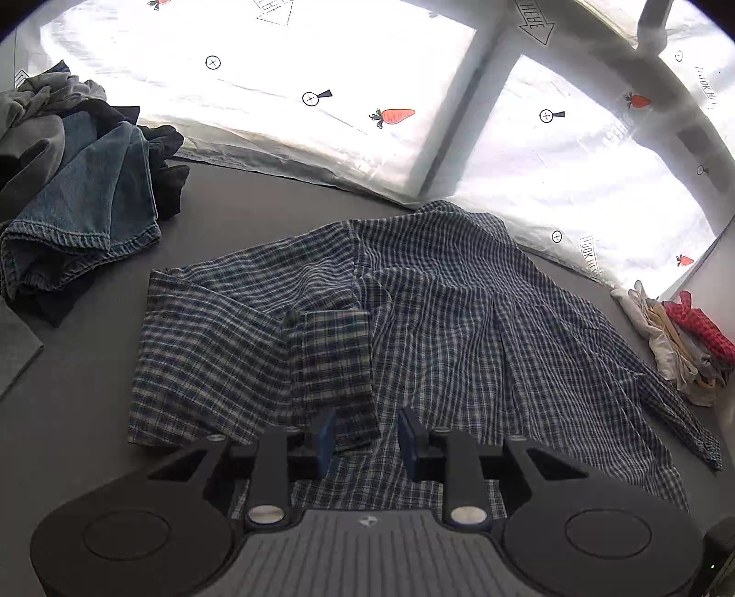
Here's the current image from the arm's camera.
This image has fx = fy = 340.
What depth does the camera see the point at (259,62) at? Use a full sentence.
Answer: The distance between the camera and the point at (259,62) comes out to 414 mm.
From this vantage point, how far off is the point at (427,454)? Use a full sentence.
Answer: The distance between the lens and the point at (427,454) is 97 mm.
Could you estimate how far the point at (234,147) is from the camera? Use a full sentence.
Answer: The point at (234,147) appears at a camera distance of 521 mm.
